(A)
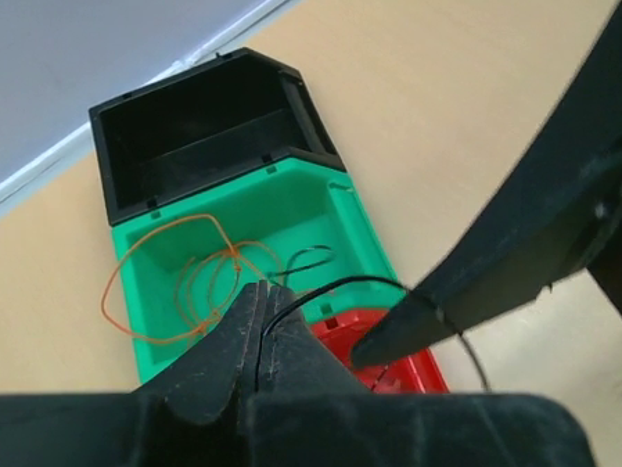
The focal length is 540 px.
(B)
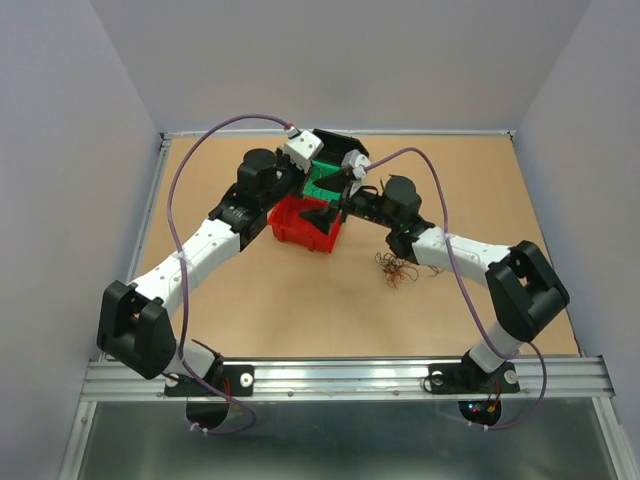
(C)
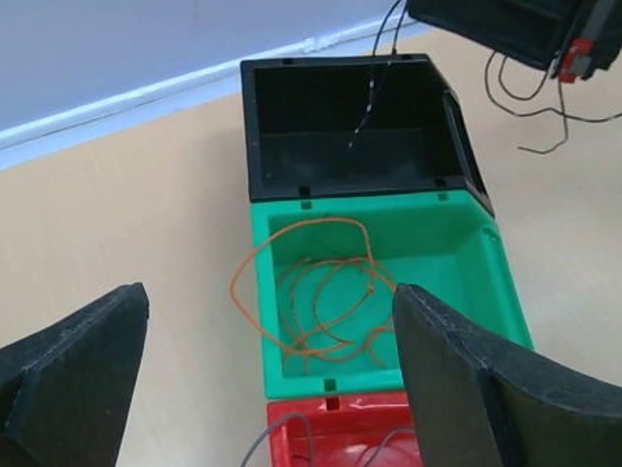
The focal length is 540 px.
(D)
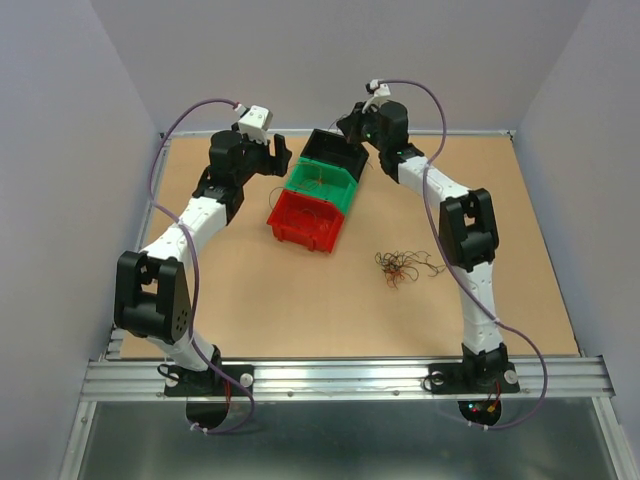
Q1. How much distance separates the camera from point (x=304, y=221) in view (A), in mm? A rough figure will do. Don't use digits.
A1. Four hundred forty-one millimetres

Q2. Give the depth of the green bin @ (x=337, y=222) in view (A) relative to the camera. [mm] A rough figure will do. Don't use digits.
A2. Four hundred ten millimetres

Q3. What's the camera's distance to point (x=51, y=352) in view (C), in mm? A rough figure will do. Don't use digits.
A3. Ninety-four millimetres

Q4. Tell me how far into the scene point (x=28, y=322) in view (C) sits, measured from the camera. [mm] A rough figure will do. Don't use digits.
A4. Three hundred sixty-two millimetres

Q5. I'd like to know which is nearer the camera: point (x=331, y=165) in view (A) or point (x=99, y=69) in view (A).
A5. Point (x=331, y=165) in view (A)

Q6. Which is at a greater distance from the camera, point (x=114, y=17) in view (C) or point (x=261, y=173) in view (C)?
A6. Point (x=114, y=17) in view (C)

